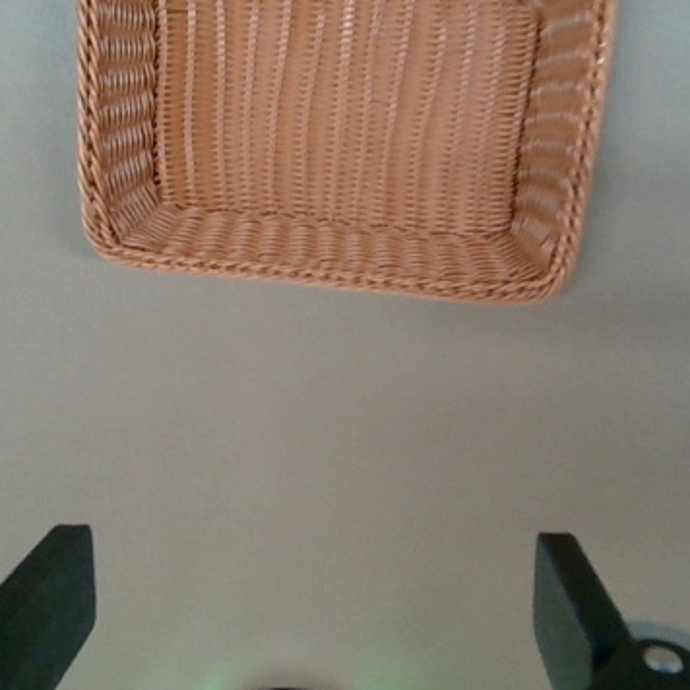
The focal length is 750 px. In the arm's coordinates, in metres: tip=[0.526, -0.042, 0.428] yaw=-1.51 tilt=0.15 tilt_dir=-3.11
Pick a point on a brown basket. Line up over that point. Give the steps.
Brown basket: pixel (338, 95)
Spot straight below the gripper: (350, 243)
Offset right in the image: about -0.007 m
Offset up in the image: about 0.107 m
Image right, in the arm's axes = (cos(yaw), sin(yaw)) = (cos(-1.51), sin(-1.51)) = (0.061, -0.998)
Image up, in the arm's axes = (-sin(yaw), cos(yaw)) = (0.998, 0.061)
Move = offset right * image right + offset up * image up = -0.007 * (0.061, -0.998) + 0.107 * (0.998, 0.061) = (0.106, 0.014) m
Target = tip + move = (0.526, -0.042) + (0.106, 0.014) = (0.632, -0.028) m
Distance to move = sqrt(0.106^2 + 0.014^2) = 0.107 m
Lined up before the move (within 0.02 m)? 0.107 >= 0.02, so no
